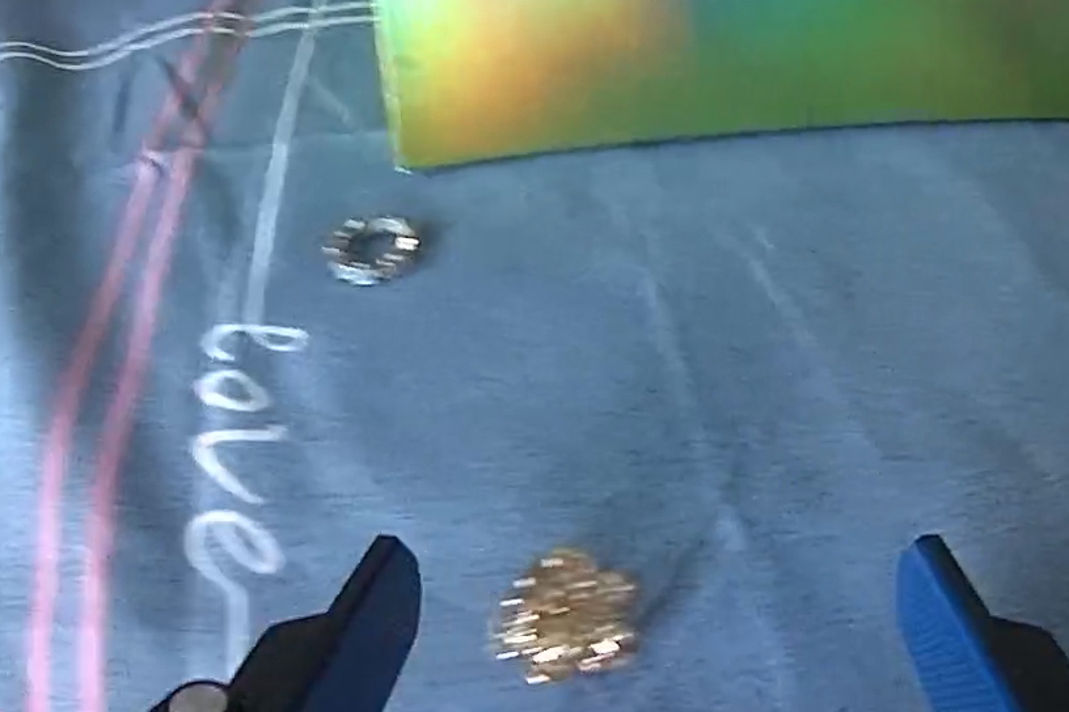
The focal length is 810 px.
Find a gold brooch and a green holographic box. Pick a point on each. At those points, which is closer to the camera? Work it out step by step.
Gold brooch: at (570, 619), depth ≈ 13.3 cm
Green holographic box: at (760, 29), depth ≈ 20.3 cm
Comparison: 13.3 < 20.3
Closer to the camera: gold brooch
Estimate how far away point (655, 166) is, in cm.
21.9
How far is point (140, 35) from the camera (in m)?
0.27
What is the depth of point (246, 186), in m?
0.21
